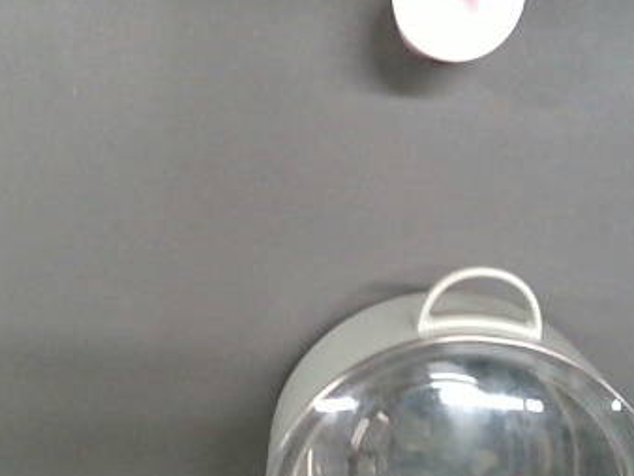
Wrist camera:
The spot at x=351, y=203 appears at a camera distance of 0.531 m.
The range from the camera to the spot at x=574, y=452 is 0.475 m.
In the real scene, the spot at x=351, y=203 and the spot at x=574, y=452 are separated by 0.228 m, point to point.
Looking through the camera, the spot at x=456, y=469 is about 0.525 m away.
The camera depth at the spot at x=588, y=156 is 0.527 m.
